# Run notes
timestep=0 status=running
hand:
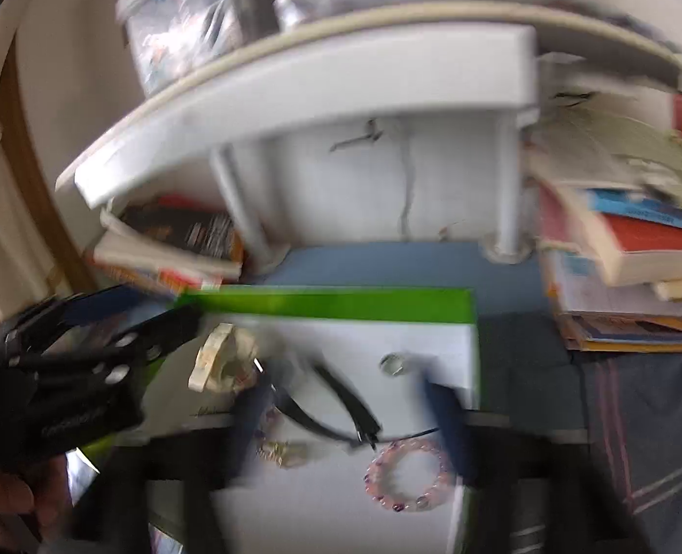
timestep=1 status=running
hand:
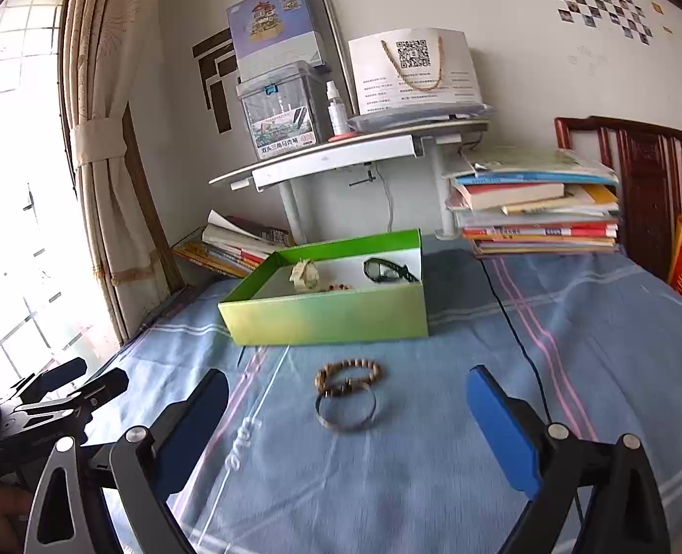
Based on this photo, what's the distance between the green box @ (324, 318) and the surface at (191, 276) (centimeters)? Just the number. 51.3
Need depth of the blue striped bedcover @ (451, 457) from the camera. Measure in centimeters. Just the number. 19.5
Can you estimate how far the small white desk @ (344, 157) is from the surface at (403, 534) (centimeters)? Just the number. 43.0
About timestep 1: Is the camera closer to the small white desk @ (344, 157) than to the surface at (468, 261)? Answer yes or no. Yes.
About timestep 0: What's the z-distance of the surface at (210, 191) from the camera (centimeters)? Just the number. 46.7
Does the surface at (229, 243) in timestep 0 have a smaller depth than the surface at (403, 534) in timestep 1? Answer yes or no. No.
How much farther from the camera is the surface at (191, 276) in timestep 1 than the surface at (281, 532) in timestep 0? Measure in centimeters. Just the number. 56.6
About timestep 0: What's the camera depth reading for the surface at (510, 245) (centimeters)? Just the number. 32.2
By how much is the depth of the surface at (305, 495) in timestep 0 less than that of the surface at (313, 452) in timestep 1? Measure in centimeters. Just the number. 6.4
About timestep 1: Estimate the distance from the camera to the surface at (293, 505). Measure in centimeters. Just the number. 18.5
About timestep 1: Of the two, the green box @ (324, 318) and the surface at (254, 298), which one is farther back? surface at (254, 298)
